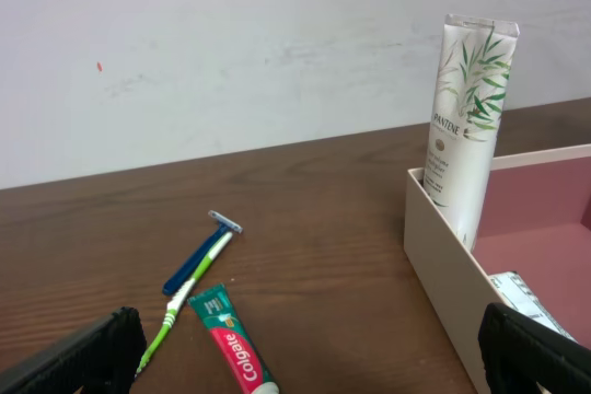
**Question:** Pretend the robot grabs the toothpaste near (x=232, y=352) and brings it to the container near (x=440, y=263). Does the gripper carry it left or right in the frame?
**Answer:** Right.

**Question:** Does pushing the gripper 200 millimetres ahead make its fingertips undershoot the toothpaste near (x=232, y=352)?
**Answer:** No.

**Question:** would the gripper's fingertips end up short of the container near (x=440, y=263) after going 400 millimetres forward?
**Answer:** No.

